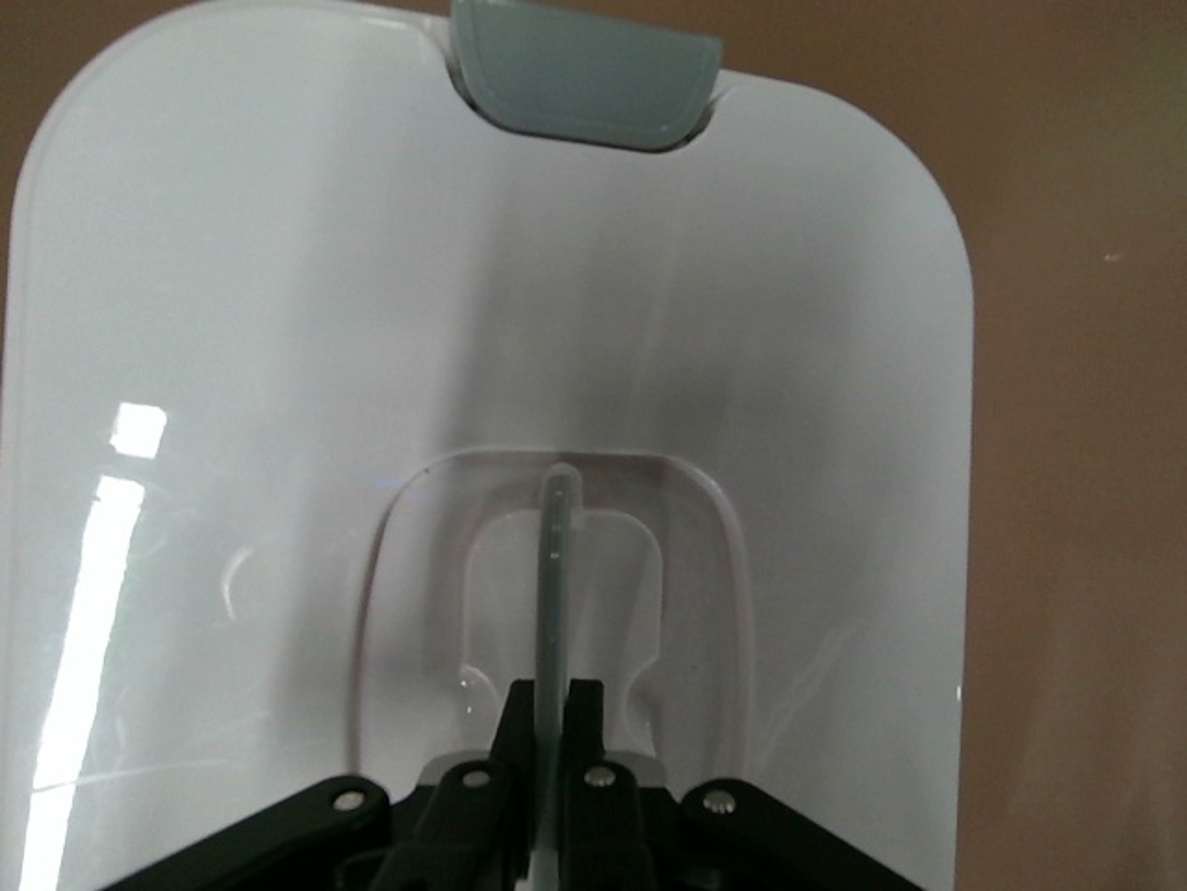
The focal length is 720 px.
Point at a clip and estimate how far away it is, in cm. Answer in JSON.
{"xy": [585, 77], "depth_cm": 17.6}
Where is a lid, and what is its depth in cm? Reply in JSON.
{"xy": [280, 372], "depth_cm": 17.8}
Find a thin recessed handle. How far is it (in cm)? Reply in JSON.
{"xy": [614, 580], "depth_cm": 20.0}
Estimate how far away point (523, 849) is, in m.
0.126
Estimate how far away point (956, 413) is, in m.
0.206
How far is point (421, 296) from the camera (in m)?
0.183
